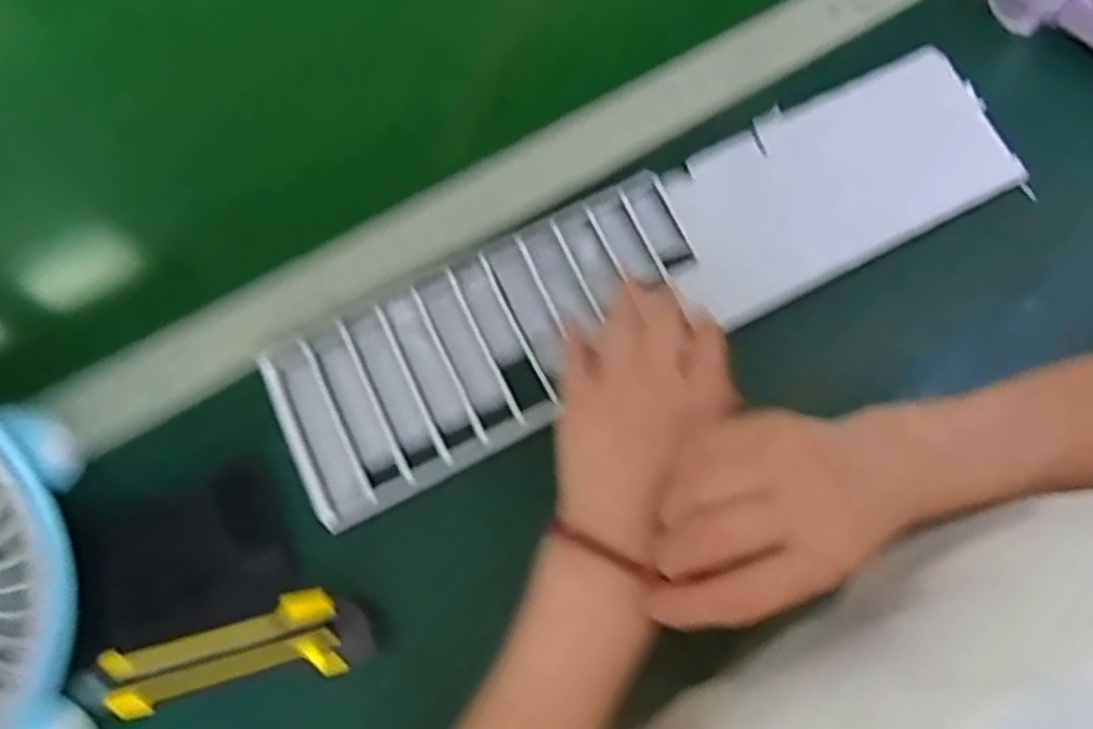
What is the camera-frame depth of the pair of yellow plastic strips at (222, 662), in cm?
40.7
